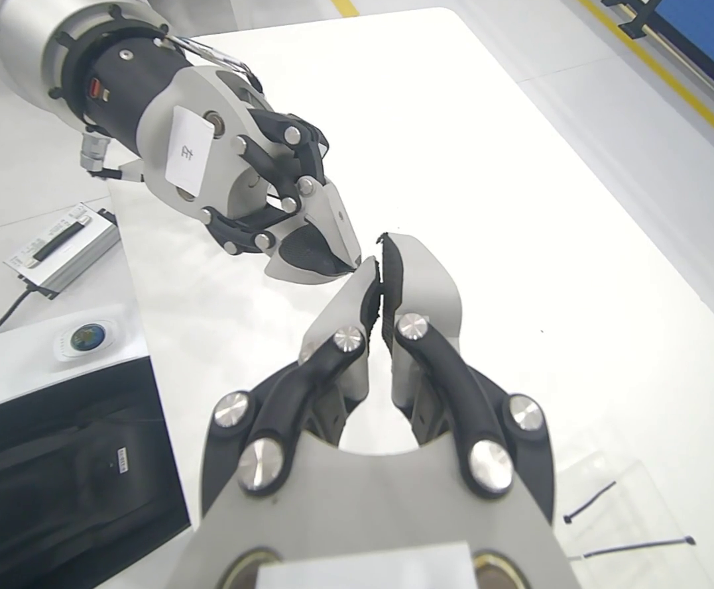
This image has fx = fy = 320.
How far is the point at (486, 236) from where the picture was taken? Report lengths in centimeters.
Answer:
34.7cm.
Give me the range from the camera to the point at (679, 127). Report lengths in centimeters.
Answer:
125.1cm.
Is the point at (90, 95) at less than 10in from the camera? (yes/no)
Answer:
Yes.
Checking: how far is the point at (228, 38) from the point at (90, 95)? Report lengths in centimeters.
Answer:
40.2cm.
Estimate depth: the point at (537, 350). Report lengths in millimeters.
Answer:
312mm.
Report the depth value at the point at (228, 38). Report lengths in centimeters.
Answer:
41.4cm.
